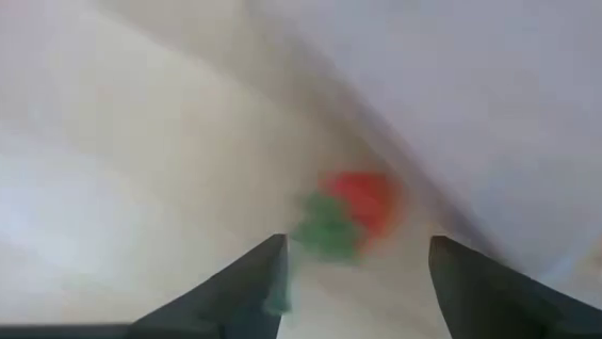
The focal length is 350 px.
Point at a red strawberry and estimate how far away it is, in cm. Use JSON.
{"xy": [360, 208], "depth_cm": 11.4}
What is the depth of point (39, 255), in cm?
12.9
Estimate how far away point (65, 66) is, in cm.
11.0
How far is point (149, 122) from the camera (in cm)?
11.2
